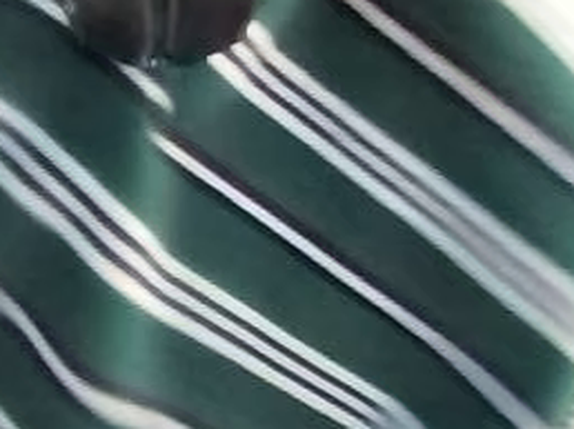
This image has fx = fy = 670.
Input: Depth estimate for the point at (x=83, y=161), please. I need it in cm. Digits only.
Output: 8.3
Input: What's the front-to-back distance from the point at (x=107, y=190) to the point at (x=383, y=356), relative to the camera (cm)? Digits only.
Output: 2.9
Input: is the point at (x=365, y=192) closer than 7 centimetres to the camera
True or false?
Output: False.
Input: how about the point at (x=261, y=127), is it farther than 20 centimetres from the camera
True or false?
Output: False.
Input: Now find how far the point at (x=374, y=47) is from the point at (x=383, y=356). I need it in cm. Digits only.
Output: 4.9
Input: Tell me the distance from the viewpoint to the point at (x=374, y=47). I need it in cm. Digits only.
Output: 9.6
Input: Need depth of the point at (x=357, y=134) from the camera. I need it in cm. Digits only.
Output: 10.0
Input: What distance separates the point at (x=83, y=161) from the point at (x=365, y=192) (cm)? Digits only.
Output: 4.3
